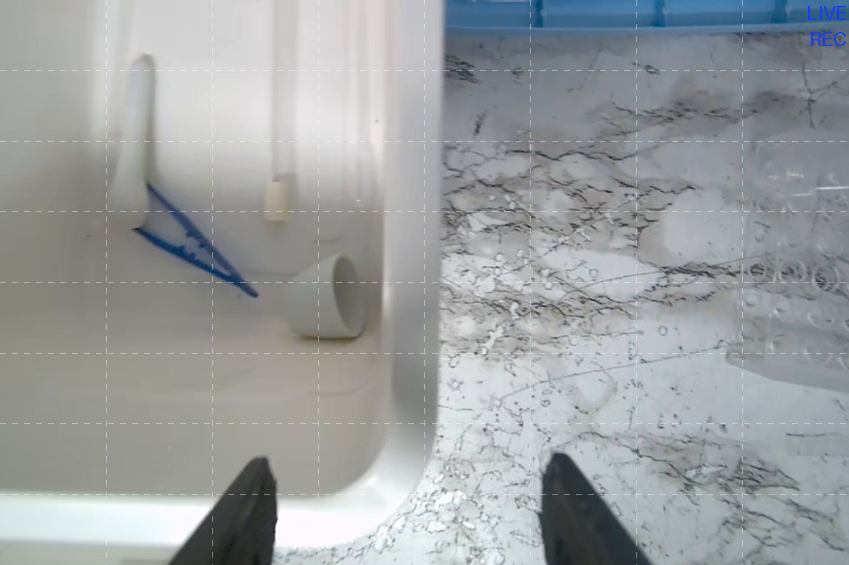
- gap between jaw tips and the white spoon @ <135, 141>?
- About 289 millimeters.
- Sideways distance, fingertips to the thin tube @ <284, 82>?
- 71 millimeters to the left.
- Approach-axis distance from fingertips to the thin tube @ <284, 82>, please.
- About 250 millimeters.
